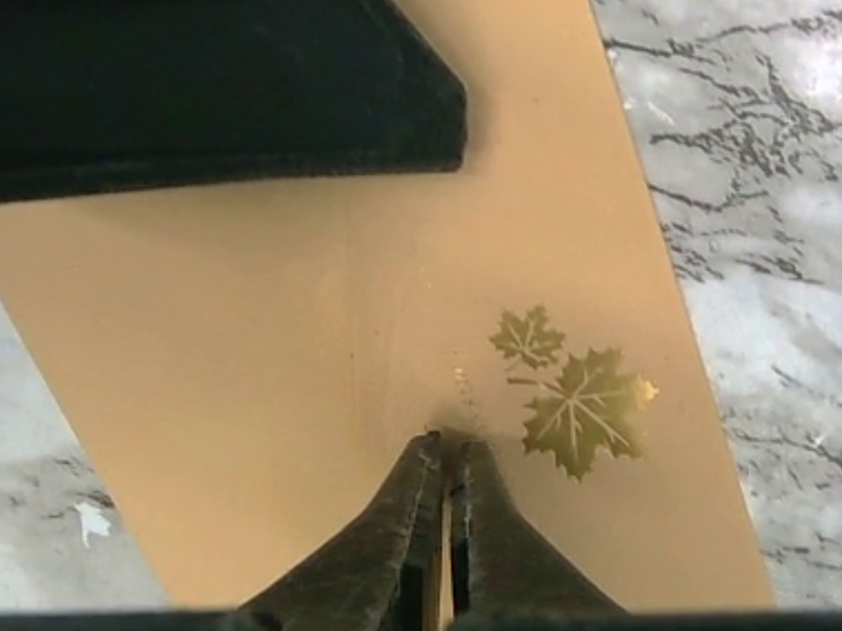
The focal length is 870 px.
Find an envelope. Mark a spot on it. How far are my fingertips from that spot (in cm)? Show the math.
Where the fingertips would meet: pixel (459, 463), depth ≈ 14.9 cm
Envelope: pixel (243, 343), depth ≈ 15.0 cm
Ahead = object depth - fingertip depth = 15.0 - 14.9 = 0.1 cm
Right of the fingertips ≈ -3.7 cm
Down from the fingertips ≈ -2.0 cm
Straight-line distance = sqrt(ahead^2 + right^2 + down^2) = sqrt(0.1^2 + (-3.7)^2 + (-2.0)^2) = 4.2 cm
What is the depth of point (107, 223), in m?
0.145
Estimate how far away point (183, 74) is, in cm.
10.1
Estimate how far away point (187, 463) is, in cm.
15.9
